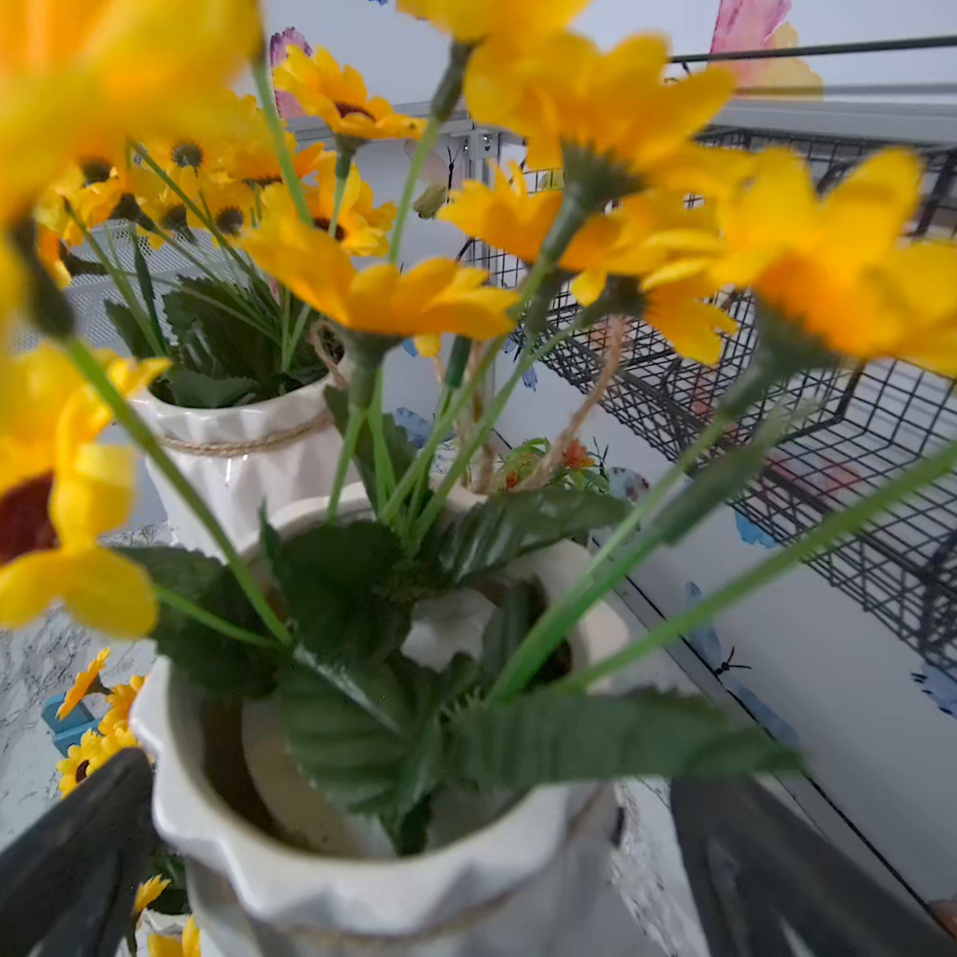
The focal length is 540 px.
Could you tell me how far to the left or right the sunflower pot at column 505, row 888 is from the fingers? Looks like 0.014 metres to the right.
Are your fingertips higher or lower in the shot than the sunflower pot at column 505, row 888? The fingertips are higher in the shot.
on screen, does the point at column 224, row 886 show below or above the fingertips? In the camera image, the point at column 224, row 886 is below the fingertips.
